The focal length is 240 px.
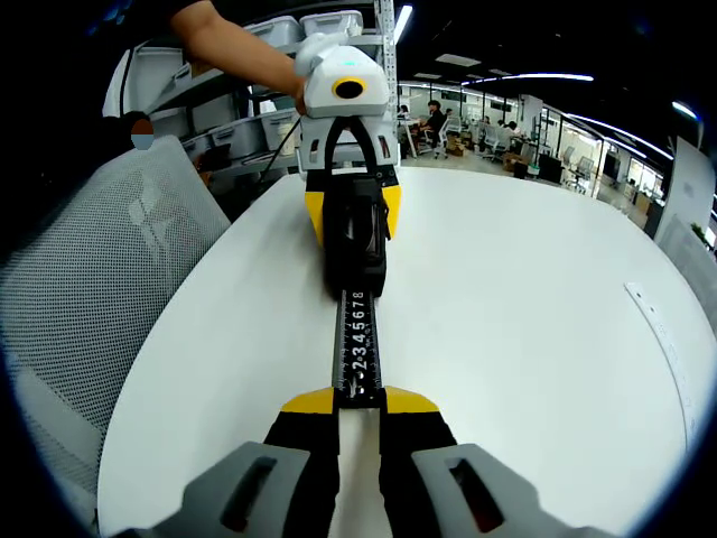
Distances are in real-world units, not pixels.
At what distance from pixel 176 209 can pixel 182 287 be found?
0.119m

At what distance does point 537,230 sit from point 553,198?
270 mm

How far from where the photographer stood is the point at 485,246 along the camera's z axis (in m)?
0.246

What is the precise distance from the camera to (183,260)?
24.8 cm

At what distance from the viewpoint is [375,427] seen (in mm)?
111

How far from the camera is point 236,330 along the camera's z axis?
0.547 feet

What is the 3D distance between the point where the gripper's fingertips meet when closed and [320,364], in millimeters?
37

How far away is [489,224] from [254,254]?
302mm

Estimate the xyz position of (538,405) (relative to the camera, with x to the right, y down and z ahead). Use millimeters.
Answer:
(113, 83, 104)

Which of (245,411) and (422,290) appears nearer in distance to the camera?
(245,411)

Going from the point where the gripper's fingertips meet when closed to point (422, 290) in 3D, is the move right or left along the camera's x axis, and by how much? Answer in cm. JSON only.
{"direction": "right", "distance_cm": 4.6}

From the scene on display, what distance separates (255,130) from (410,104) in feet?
14.973

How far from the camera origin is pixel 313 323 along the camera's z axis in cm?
17.2

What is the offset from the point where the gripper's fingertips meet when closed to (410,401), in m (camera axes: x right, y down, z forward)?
(0.015, -0.011, -0.040)

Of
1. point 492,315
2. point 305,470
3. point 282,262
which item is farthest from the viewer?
point 282,262

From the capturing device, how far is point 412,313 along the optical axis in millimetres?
176

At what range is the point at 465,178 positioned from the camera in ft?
1.521

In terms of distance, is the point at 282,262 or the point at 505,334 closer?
the point at 505,334

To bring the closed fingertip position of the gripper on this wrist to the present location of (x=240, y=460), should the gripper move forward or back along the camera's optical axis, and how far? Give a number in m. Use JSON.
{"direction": "back", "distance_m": 0.079}

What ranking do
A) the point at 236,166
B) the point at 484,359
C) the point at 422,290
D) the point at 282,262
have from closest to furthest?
the point at 484,359
the point at 422,290
the point at 282,262
the point at 236,166

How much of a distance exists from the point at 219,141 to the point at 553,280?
5.208 feet

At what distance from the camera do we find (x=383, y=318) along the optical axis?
17.3cm

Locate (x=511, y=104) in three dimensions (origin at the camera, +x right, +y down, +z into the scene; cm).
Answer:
(366.5, -423.6, 381.8)

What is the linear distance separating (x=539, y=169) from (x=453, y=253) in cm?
503.1

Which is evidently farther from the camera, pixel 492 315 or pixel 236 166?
pixel 236 166

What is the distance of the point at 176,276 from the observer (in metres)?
0.234

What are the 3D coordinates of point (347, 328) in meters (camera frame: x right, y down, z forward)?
(-0.010, 0.034, 0.150)
